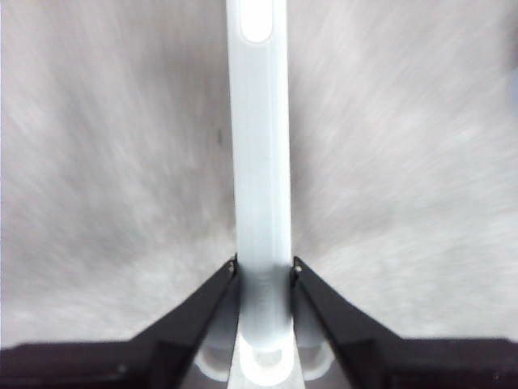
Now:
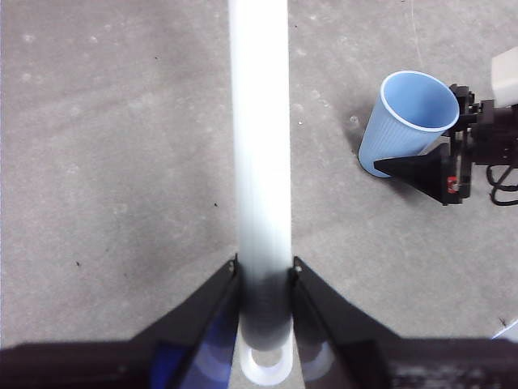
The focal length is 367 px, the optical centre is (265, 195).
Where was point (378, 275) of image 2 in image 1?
[487, 322]
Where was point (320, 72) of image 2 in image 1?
out of view
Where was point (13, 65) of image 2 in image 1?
out of view
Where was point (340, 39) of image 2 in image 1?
out of view
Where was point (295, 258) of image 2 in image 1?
on the gripper
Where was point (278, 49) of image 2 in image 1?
moved
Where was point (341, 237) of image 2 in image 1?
[440, 241]
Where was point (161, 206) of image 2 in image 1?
[116, 126]
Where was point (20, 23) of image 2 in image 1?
out of view
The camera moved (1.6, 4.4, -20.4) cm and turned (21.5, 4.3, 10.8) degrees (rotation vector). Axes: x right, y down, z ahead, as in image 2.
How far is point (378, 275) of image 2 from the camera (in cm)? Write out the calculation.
In image 1: (487, 322)
Lens distortion: small
Without the rotation = (487, 322) rotated by (-21.5, -4.3, -10.8) degrees = (528, 442)
Shift in y = 442 − 275 = 167 px
Pixels from centre = 442 − 195 = 247 px
Depth = (focal length × move down − pixels from centre × move ahead) ÷ shift = (367 × 4.4 − 247 × (-20.4)) ÷ 167 = (1614.8 − (-5038.8)) ÷ 167 = 6653.6 ÷ 167 = 39.8 cm
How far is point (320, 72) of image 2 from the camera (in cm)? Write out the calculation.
In image 1: out of view, so can't triangulate
Depth ≈ 54.5 cm
